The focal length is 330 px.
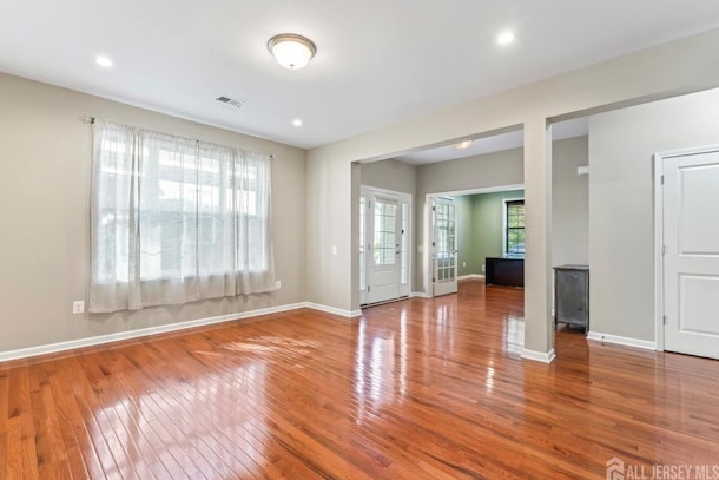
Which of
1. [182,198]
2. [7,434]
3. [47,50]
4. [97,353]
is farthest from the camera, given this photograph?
[182,198]

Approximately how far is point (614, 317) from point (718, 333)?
0.81 meters

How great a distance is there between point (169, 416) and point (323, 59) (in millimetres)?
3103

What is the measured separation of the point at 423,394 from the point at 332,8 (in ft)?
9.64

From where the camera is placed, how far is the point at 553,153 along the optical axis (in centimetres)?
545

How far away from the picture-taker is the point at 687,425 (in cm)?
216

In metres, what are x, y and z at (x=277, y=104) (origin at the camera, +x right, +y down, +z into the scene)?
(-0.99, -1.63, 3.94)

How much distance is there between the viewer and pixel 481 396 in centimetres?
254

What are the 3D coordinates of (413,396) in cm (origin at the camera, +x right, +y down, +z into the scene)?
(41, 121, 254)

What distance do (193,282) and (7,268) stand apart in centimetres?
178

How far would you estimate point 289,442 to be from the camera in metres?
1.95

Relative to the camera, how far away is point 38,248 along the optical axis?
11.0 feet

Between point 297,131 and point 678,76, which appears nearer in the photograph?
point 678,76

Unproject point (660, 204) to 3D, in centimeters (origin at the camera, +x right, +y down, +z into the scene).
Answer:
(325, -38, 360)

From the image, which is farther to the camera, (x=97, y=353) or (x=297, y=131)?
(x=297, y=131)

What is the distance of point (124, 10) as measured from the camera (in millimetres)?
2320

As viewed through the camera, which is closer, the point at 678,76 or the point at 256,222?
the point at 678,76

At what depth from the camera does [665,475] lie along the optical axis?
170 centimetres

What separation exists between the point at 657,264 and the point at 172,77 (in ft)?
18.0

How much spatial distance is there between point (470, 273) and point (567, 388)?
808 cm

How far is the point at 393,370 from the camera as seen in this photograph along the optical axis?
305cm

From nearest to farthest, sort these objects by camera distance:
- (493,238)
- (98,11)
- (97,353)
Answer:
(98,11) → (97,353) → (493,238)

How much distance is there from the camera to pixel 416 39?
2677 mm
